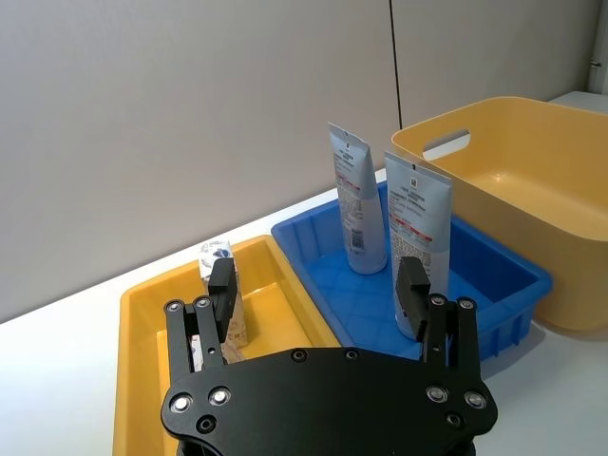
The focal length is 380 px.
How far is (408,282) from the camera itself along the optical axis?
6.59 inches

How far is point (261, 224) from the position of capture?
1.977 ft

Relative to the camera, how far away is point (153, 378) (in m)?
0.388

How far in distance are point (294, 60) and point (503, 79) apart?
0.433m

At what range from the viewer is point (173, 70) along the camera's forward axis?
452mm

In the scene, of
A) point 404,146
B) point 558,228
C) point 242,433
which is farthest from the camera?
point 404,146

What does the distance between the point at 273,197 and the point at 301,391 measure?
0.510 meters

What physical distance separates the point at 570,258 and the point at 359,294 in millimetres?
215

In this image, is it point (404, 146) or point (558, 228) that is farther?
point (404, 146)

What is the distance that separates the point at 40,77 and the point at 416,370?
480 mm

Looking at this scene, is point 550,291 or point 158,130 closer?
point 550,291

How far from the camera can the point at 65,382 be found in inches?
16.71

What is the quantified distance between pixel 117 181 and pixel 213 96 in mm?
170

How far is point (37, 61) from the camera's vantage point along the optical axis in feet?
1.300

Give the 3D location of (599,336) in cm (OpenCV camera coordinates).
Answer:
(26.9, 9.8, 33.6)

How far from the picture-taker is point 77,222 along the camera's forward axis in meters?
0.499

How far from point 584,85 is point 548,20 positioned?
8.91 inches

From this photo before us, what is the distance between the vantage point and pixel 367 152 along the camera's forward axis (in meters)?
0.351

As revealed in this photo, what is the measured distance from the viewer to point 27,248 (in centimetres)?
48.9

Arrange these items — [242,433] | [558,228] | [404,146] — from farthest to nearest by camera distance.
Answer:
[404,146]
[558,228]
[242,433]

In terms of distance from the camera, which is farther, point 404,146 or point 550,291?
point 404,146

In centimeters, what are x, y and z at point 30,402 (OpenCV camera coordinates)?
(-30.2, 19.2, 41.0)

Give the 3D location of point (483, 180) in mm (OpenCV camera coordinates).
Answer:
(242, -66, 501)
